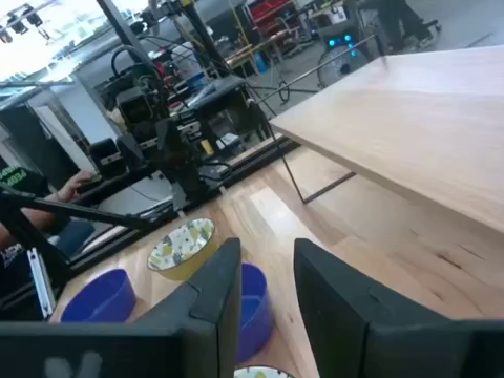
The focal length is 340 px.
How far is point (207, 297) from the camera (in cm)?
6.8
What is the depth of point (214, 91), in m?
1.199
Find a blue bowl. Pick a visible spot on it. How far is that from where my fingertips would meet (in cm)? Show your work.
Where the fingertips would meet: at (267, 249), depth ≈ 10.9 cm
Blue bowl: at (257, 315), depth ≈ 32.6 cm
Forward = object depth - fingertip depth = 32.6 - 10.9 = 21.7 cm
Right of the fingertips ≈ 1.2 cm
Down from the fingertips ≈ 10.0 cm
Straight-line distance = sqrt(forward^2 + right^2 + down^2) = sqrt(21.7^2 + 1.2^2 + 10.0^2) = 23.9 cm
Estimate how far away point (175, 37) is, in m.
1.484
